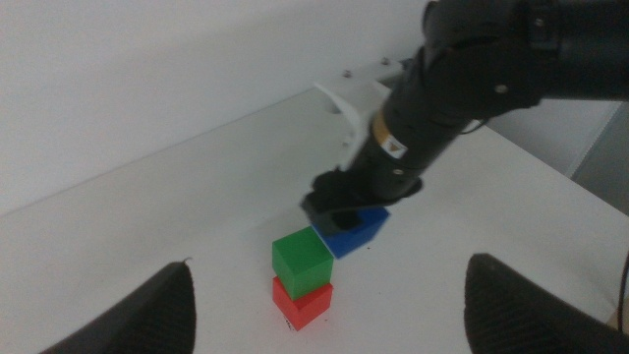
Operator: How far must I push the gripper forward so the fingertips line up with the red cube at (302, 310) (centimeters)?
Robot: Roughly 31 cm.
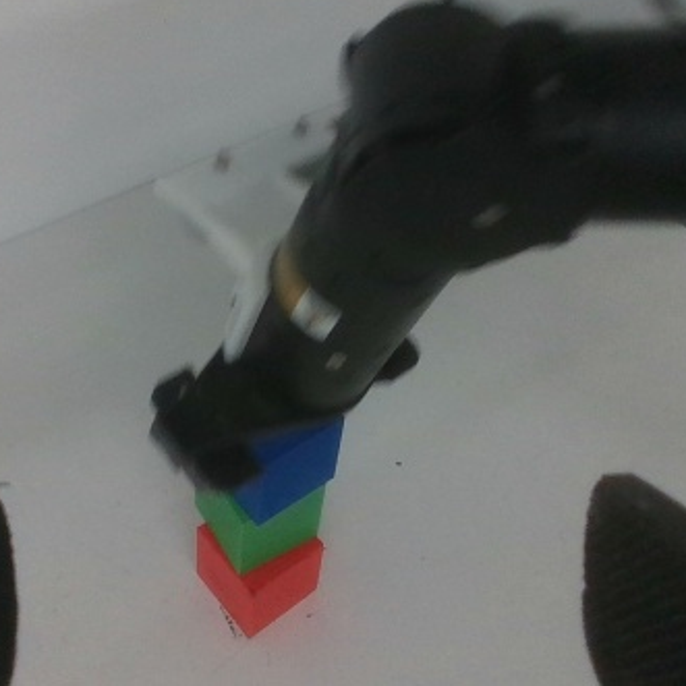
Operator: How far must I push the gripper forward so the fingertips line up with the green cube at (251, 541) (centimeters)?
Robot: Roughly 30 cm.
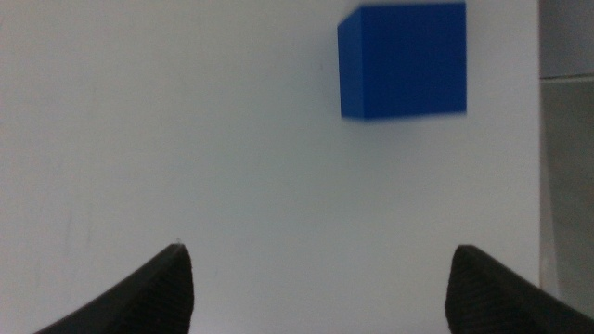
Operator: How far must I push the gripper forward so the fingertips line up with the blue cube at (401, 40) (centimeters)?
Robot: Roughly 10 cm.
